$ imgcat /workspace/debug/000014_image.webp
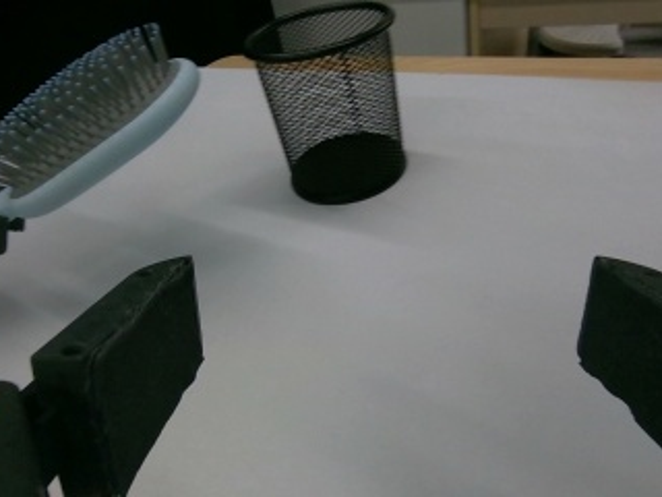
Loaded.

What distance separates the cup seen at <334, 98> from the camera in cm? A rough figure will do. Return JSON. {"result_cm": 25}
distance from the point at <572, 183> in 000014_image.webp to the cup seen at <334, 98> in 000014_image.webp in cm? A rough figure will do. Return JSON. {"result_cm": 15}
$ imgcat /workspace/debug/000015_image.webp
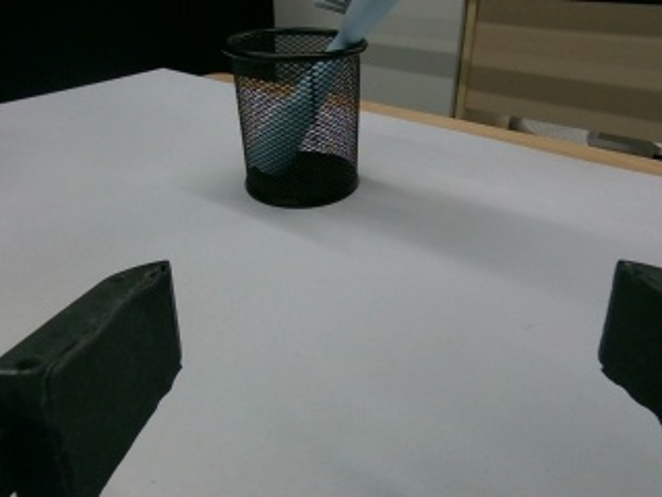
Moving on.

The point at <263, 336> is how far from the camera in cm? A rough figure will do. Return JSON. {"result_cm": 21}
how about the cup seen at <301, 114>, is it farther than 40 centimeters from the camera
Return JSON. {"result": false}
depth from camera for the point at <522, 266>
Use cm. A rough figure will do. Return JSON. {"result_cm": 25}
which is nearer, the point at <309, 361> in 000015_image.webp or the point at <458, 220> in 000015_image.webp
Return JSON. {"result": "point at <309, 361> in 000015_image.webp"}
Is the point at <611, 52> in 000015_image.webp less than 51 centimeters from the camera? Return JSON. {"result": false}
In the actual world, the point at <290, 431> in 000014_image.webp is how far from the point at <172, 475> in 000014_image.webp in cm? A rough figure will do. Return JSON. {"result_cm": 5}
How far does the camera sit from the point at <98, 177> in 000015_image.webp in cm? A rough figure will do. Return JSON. {"result_cm": 35}
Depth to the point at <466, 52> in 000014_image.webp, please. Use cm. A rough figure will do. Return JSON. {"result_cm": 139}
